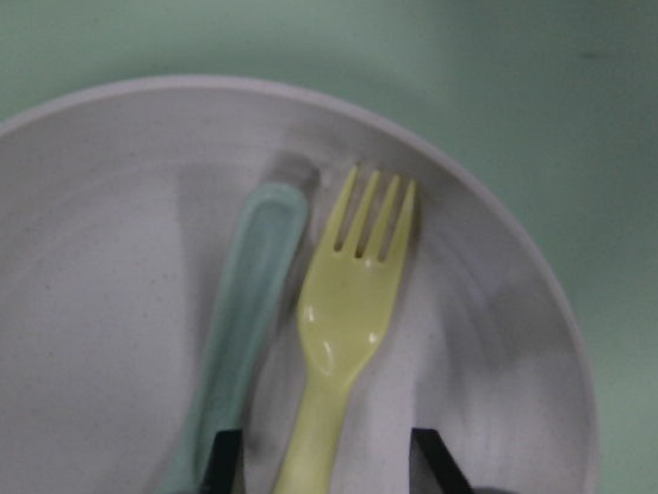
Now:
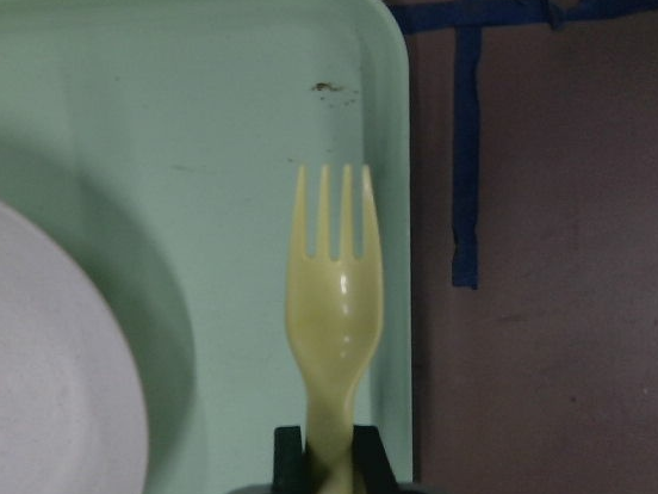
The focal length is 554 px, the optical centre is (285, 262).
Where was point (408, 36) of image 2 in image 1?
out of view
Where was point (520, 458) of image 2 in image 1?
out of view
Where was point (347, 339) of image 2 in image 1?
moved
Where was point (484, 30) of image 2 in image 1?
out of view
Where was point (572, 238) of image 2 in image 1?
out of view
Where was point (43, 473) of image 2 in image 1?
out of view
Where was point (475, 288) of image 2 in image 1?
out of view
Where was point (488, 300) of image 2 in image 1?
out of view
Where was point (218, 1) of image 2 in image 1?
out of view
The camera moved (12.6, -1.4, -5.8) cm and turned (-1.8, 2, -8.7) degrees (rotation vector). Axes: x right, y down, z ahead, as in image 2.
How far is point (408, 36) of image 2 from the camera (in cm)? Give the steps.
Match in image 1: out of view, so can't triangulate
Estimated depth ≈ 20.5 cm
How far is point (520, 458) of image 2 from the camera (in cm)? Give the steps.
Match in image 1: out of view, so can't triangulate
Estimated depth ≈ 24.4 cm
